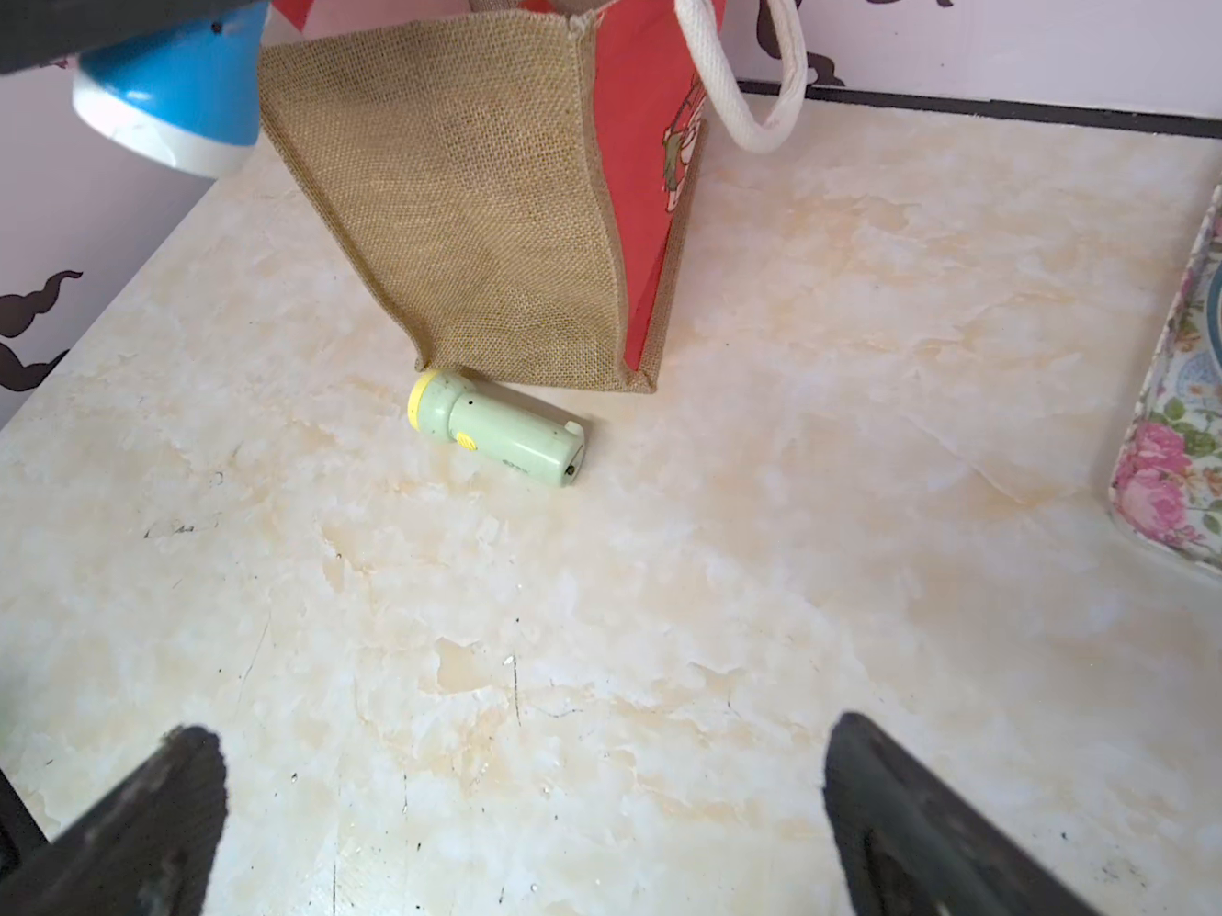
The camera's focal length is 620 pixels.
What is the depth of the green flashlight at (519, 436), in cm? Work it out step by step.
Actual span ≈ 12.5 cm
Edges: (411, 392), (581, 461)
Span in the image = sqrt((581 - 411)^2 + (461 - 392)^2) = 183 px
Depth = focal length * actual span / span in the image = 620 * 12.5 / 183 = 42.3 cm
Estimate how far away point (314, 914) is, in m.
0.332
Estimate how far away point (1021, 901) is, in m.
0.063
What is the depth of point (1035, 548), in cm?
31.5
